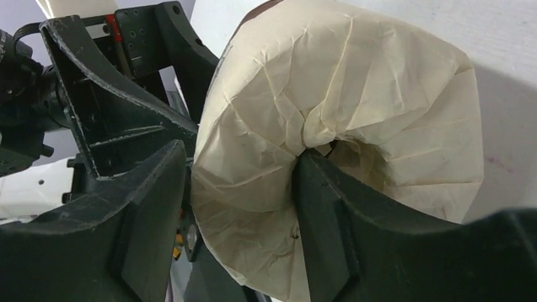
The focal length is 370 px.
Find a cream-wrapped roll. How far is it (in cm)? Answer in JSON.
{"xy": [333, 74], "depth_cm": 11.5}
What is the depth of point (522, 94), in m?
0.154
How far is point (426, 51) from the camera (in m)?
0.113
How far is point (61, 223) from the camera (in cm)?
6.5
